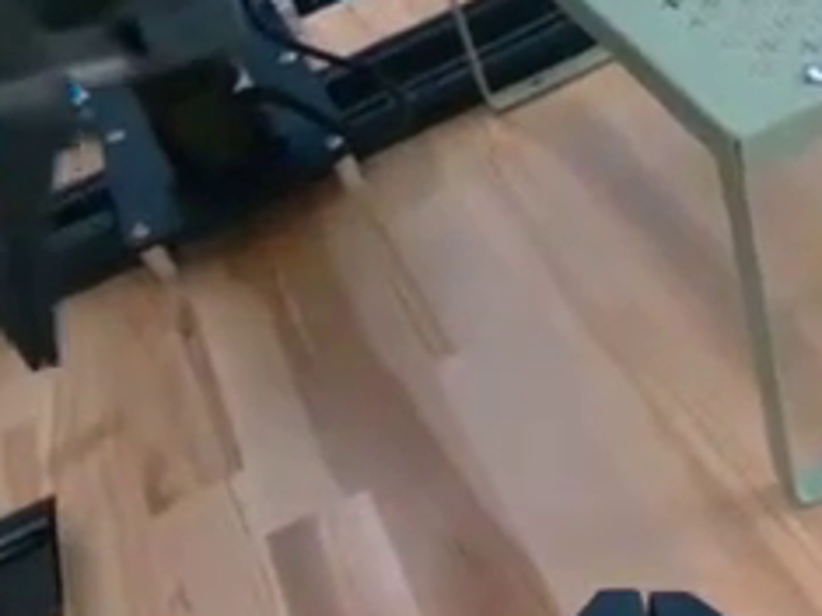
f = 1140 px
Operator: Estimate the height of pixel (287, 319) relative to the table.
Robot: It's 0.0 inches up.
